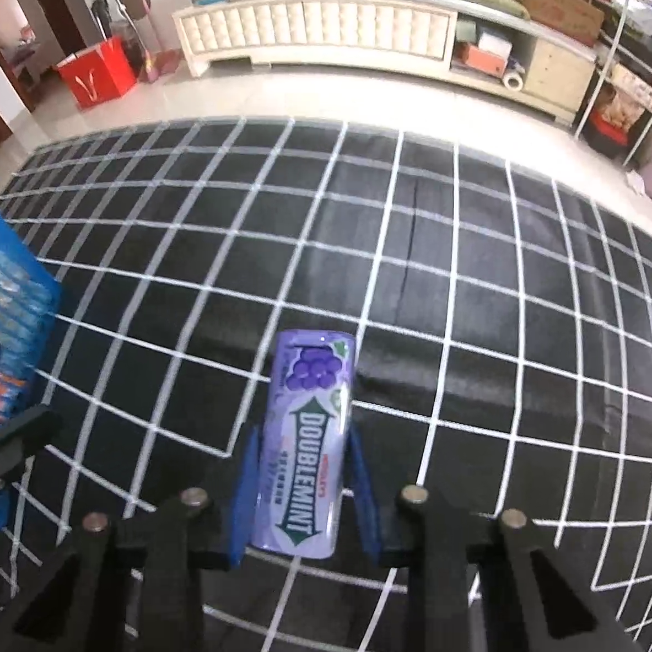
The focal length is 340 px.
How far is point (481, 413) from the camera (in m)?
0.188
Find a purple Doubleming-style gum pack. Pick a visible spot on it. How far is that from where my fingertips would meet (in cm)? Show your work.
Where the fingertips would meet: pixel (305, 438), depth ≈ 12.9 cm
Purple Doubleming-style gum pack: pixel (306, 428), depth ≈ 10.8 cm
Forward = object depth - fingertip depth = 10.8 - 12.9 = -2.1 cm
Right of the fingertips ≈ 0.0 cm
Down from the fingertips ≈ -0.9 cm
Total distance = sqrt(forward^2 + right^2 + down^2) = sqrt((-2.1)^2 + 0.0^2 + (-0.9)^2) = 2.3 cm
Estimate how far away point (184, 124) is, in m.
0.321
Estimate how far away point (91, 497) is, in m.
0.187
